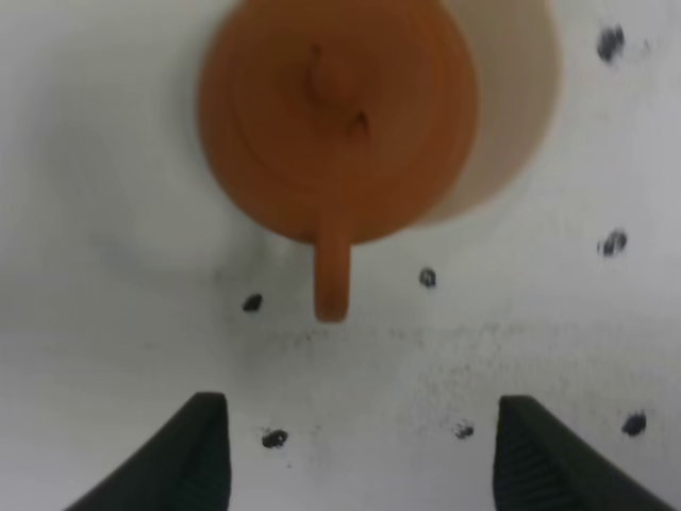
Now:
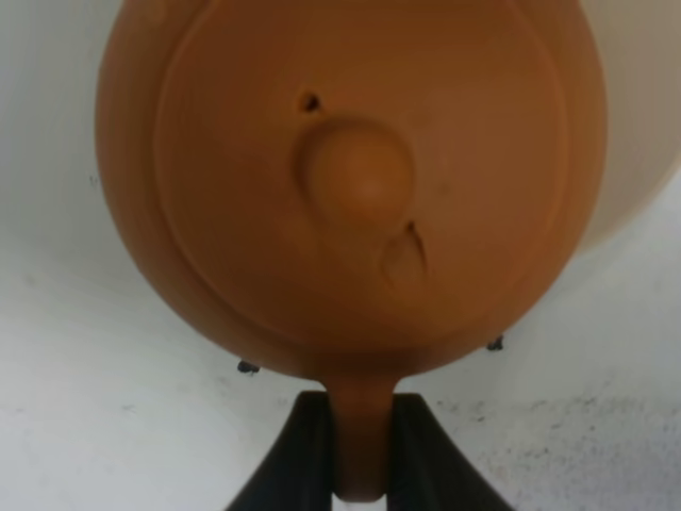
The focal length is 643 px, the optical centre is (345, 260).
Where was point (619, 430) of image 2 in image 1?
[517, 348]
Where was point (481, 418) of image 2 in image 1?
[421, 342]
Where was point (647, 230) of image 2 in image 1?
[526, 196]
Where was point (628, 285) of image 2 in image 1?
[516, 235]
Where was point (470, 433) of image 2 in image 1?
[414, 355]
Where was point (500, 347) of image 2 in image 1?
[435, 284]
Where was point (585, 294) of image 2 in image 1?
[490, 242]
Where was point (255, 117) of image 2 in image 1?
[304, 46]
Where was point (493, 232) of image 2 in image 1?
[421, 115]
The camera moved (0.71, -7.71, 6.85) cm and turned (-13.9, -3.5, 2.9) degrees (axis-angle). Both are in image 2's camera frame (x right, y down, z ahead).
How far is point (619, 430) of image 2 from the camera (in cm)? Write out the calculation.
Same point in image 1: (517, 348)
Lens distortion: small
Without the rotation = (517, 348) rotated by (13.9, 3.5, -2.9) degrees = (560, 181)
Shift in y = 181 - 430 = -249 px
Pixels from centre = 181 - 260 = -79 px
Depth = (focal length · move down - pixels from centre · move ahead) / shift = (643 · (-7.71) - (-79) · 6.85) / (-249) = (-4957.53 - (-541.15)) / (-249) = -4416.38 / (-249) = 17.7 cm
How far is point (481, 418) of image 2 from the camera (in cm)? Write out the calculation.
Same point in image 1: (421, 342)
Lens distortion: small
Without the rotation = (421, 342) rotated by (13.9, 3.5, -2.9) degrees = (461, 180)
Shift in y = 180 - 418 = -238 px
Pixels from centre = 180 - 260 = -80 px
Depth = (focal length · move down - pixels from centre · move ahead) / shift = (643 · (-7.71) - (-80) · 6.85) / (-238) = (-4957.53 - (-548)) / (-238) = -4409.53 / (-238) = 18.5 cm
